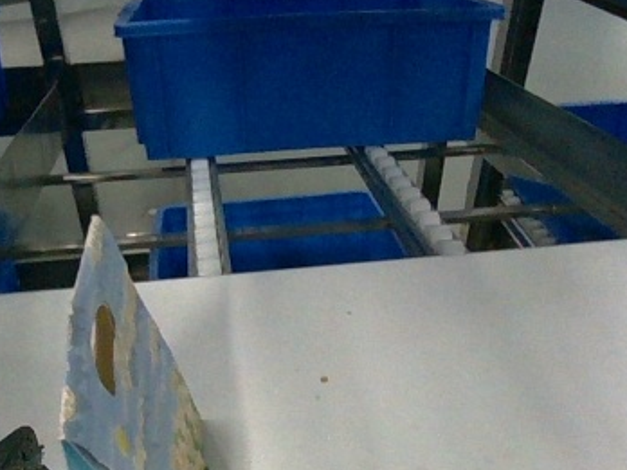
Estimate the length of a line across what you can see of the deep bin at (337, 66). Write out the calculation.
Real size ~ 43.5 cm
Opposite edges: (129, 79), (484, 58)
Apparent size = sqrt((484 - 129)**2 + (79 - 58)**2) = 356 px
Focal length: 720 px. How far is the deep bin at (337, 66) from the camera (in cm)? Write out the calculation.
Depth = focal length * real size / apparent size = 720 * 43.5 / 356 = 88.0 cm
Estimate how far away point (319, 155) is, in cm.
105.4
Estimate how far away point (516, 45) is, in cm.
111.1
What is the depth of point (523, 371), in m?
0.455
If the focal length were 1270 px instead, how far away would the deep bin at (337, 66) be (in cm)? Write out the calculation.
Depth = focal length * real size / apparent size = 1270 * 43.5 / 356 = 155.2 cm
